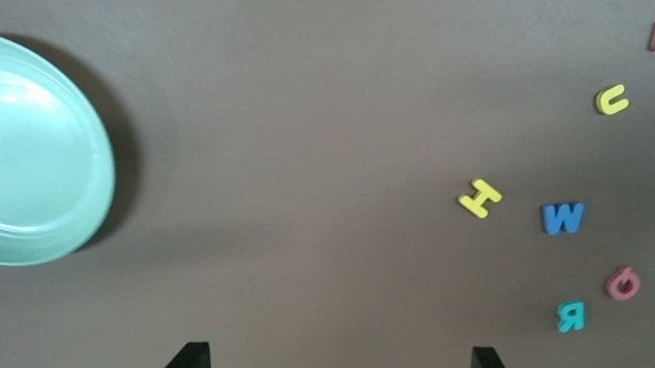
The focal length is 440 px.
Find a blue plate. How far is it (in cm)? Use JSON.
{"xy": [57, 161], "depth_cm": 38.9}
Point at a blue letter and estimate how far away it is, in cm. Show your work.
Position in the image: (562, 215)
Edge pixels: (544, 220), (581, 217)
Span in pixels = √((581 - 544)² + (220 - 217)²) = 37 px
Actual span ≈ 3.9 cm
Depth = focal length × actual span / span in pixels = 440 × 3.9 / 37 = 46.4 cm
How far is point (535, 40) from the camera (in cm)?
39.1
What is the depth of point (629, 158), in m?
0.432
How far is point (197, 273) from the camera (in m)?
0.438
